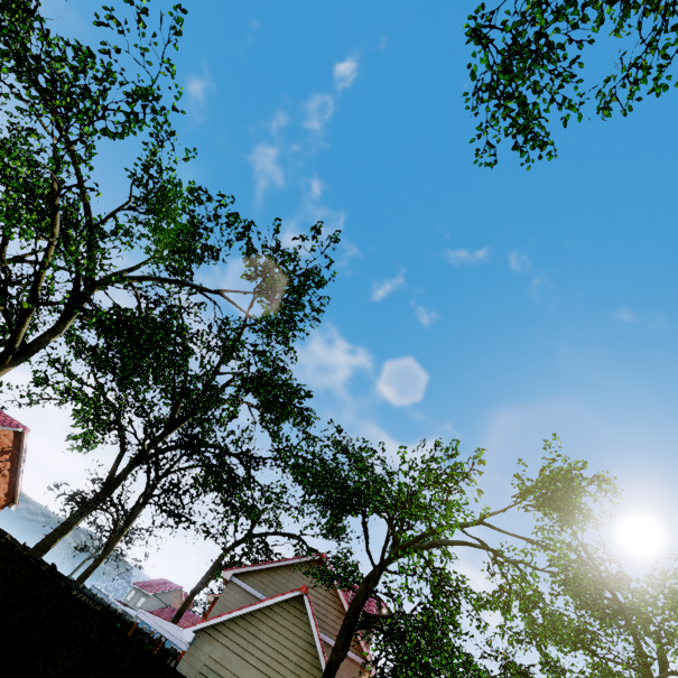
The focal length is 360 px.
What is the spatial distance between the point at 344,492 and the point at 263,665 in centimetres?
683

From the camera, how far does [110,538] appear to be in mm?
20827

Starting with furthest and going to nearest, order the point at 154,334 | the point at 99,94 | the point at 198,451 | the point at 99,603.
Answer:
the point at 198,451
the point at 99,603
the point at 154,334
the point at 99,94

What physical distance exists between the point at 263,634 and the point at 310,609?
1996mm

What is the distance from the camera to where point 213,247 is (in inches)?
472

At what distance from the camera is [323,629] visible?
18431 millimetres

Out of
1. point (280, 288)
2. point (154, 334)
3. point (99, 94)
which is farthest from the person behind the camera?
point (280, 288)

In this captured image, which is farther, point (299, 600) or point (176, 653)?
point (176, 653)

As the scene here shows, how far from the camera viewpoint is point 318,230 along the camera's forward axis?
2202 centimetres

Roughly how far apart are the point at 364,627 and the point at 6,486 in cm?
2629

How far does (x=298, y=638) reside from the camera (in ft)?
46.7

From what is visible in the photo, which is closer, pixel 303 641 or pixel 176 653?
pixel 303 641

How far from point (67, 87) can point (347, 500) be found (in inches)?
571

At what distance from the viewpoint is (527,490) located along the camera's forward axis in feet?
42.0

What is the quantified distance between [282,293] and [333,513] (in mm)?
8985

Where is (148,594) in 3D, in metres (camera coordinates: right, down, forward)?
(-31.73, 42.38, 59.58)

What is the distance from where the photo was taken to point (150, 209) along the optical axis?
1062 cm

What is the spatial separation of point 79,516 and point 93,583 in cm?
7539

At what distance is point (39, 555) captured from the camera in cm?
2220

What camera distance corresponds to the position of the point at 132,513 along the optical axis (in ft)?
69.0

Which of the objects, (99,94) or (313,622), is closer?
(99,94)

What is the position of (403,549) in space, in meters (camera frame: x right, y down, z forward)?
(2.48, 8.05, 13.73)

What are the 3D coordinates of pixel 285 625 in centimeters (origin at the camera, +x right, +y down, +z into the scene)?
(-218, 1155, 1444)
